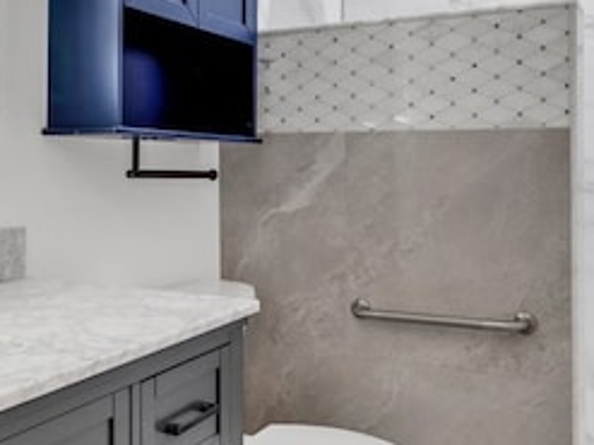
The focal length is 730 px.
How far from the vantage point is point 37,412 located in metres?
0.93

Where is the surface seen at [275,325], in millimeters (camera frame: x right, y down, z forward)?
(-63, 305, 2194)

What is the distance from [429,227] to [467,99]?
1.16ft

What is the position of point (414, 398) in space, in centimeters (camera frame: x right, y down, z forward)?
(33, 48, 204)

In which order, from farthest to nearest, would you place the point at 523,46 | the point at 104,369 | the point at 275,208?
1. the point at 275,208
2. the point at 523,46
3. the point at 104,369

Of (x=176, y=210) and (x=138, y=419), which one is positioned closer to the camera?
(x=138, y=419)

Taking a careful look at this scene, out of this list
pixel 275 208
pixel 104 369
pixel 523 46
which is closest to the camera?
pixel 104 369

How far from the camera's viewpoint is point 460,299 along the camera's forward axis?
1.96 meters

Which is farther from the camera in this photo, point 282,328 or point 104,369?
point 282,328

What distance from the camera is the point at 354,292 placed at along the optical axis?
2.09 metres

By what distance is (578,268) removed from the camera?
1.82 metres

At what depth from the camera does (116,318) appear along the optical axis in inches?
47.9

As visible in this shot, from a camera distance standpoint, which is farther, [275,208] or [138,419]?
[275,208]

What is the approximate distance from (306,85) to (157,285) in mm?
708

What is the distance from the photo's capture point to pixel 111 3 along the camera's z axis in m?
1.57

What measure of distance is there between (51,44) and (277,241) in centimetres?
86

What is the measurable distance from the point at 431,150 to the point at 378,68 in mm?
273

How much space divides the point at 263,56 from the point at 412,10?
1104 millimetres

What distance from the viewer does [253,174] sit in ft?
7.24

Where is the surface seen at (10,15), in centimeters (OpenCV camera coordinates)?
(-62, -45, 157)

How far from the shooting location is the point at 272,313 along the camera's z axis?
220cm

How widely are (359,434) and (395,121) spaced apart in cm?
86

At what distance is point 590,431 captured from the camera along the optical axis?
277 cm
